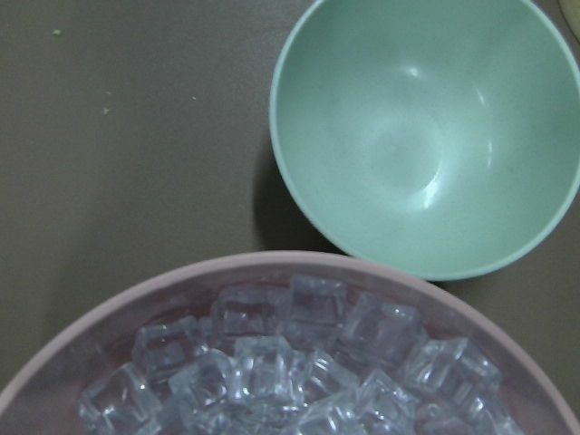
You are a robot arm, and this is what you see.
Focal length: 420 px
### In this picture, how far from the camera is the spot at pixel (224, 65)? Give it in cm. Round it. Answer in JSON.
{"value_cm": 23}

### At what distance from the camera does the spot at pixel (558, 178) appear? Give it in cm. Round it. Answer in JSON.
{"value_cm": 18}

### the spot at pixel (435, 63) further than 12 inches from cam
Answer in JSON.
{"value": false}

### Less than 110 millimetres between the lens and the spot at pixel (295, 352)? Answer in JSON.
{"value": false}

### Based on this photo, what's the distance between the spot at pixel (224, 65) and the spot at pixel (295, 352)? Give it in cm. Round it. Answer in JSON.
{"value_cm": 15}

